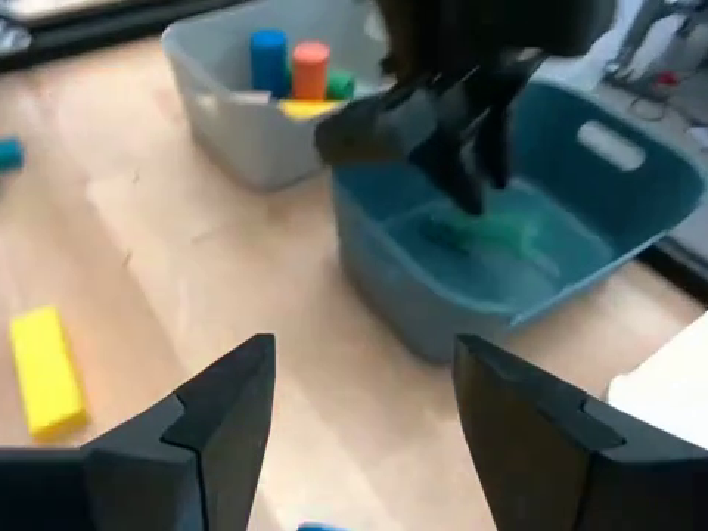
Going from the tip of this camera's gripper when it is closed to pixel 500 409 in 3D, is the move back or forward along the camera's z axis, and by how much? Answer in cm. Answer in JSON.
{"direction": "back", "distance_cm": 2.7}

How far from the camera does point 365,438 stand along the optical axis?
0.25 m

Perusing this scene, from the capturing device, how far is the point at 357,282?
1.004 feet

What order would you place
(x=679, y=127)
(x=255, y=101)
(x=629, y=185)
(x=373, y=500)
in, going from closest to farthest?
(x=373, y=500) < (x=255, y=101) < (x=629, y=185) < (x=679, y=127)

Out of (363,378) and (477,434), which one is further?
(363,378)

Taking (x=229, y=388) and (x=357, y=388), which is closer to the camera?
(x=229, y=388)

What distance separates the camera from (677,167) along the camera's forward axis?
0.992 ft

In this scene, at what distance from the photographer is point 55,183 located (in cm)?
35.2

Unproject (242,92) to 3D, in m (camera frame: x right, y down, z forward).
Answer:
(-0.104, -0.161, 0.436)

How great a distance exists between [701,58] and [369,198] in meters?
3.00

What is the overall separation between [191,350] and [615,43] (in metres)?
3.02

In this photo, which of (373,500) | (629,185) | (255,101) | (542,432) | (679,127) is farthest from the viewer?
(679,127)

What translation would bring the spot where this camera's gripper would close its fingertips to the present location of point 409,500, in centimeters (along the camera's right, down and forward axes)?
(2.4, 9.5, 12.2)

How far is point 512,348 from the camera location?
0.29 metres

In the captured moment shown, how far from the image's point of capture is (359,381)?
270mm

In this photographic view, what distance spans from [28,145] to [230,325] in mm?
261

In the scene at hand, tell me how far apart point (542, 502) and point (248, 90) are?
436mm

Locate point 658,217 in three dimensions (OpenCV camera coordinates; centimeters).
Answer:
(18.8, -3.0, 30.9)

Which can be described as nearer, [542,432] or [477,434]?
[542,432]

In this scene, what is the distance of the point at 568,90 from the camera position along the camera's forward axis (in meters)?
0.34

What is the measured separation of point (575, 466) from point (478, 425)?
1.12 inches

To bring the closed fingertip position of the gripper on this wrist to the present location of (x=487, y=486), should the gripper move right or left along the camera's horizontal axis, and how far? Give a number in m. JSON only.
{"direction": "right", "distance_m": 0.022}

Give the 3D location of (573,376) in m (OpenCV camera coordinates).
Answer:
(0.126, 0.065, 0.286)

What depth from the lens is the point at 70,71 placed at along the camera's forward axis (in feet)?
1.51

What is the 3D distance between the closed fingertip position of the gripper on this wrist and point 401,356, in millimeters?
179

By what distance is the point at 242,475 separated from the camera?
0.08 metres

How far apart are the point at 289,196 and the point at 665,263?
0.27m
